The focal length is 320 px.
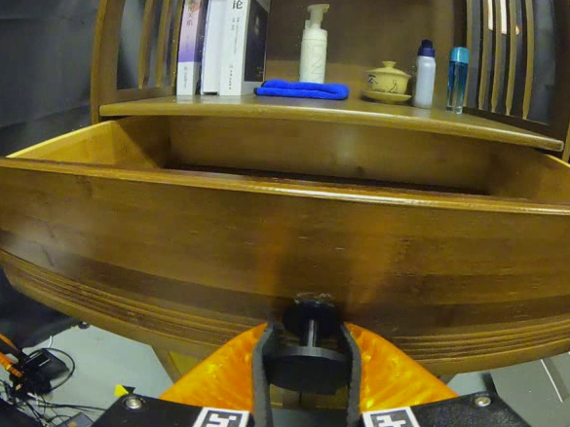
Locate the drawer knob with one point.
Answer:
(307, 348)

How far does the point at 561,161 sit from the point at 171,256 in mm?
345

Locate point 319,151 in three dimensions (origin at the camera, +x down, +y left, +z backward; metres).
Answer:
(-0.100, -0.047, -0.437)

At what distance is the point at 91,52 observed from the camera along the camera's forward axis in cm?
71.7

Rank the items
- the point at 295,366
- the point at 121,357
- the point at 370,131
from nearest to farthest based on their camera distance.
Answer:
the point at 295,366
the point at 370,131
the point at 121,357

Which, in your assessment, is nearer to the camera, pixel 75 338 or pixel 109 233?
pixel 109 233

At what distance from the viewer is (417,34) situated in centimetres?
48.9

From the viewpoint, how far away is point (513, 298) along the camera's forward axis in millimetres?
132

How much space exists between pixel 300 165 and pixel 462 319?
34.8 centimetres

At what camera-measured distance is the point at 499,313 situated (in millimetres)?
138

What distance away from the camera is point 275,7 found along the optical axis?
501 mm

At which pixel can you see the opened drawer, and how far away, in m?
(319, 252), 0.133 m

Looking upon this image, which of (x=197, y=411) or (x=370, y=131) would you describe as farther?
(x=370, y=131)

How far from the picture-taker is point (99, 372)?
67.8 centimetres

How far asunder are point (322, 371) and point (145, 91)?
43.3cm

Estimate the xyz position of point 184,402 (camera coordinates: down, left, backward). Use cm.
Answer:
(6.9, 3.3, -8.1)

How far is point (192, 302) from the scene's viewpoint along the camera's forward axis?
16.1 cm

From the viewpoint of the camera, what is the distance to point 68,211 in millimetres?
148

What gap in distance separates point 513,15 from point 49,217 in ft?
1.932
